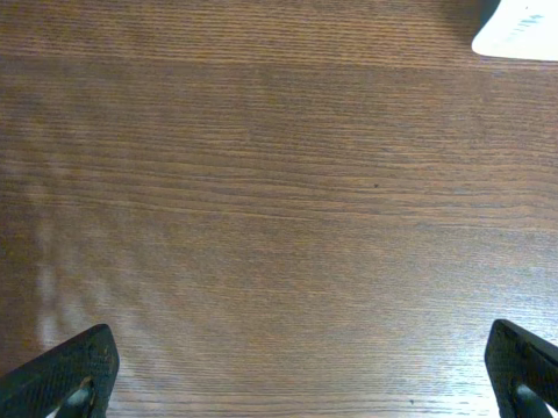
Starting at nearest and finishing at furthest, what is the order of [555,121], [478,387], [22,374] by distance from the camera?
[22,374]
[555,121]
[478,387]

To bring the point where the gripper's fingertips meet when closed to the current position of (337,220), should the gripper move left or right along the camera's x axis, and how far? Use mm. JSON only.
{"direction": "right", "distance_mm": 36}

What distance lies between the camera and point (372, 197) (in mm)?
259

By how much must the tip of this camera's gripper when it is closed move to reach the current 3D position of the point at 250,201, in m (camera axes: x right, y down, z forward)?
(-0.025, -0.039, 0.173)

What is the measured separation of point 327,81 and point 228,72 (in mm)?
68

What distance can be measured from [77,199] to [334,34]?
0.706ft

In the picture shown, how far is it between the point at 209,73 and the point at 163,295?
0.532 ft

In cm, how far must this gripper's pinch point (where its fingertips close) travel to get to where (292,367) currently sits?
20.2

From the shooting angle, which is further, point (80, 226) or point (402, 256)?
point (80, 226)

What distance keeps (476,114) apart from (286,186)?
13.7 cm

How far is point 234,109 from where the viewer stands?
26.2cm

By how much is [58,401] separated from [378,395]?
9.89 inches

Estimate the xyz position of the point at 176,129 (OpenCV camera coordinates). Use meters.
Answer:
(-0.071, -0.056, 0.268)

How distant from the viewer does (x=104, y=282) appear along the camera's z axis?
0.942 feet

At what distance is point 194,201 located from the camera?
0.273 m

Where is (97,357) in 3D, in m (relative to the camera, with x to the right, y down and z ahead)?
(-0.042, 0.034, 0.090)

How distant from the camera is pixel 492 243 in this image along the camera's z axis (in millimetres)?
253

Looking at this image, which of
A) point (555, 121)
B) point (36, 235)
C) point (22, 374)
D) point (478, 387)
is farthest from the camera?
point (36, 235)

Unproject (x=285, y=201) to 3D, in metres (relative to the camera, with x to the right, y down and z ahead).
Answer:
(0.005, -0.005, 0.266)

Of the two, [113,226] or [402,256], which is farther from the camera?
[113,226]

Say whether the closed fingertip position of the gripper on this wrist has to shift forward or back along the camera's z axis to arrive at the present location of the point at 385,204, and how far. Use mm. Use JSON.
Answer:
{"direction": "forward", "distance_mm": 163}

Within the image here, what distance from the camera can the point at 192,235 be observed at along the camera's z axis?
27.6 centimetres

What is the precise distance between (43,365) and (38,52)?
0.271 m

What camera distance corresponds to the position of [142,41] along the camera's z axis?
264 millimetres

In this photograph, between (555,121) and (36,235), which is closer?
(555,121)

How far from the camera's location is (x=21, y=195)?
286mm

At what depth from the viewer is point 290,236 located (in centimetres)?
26.8
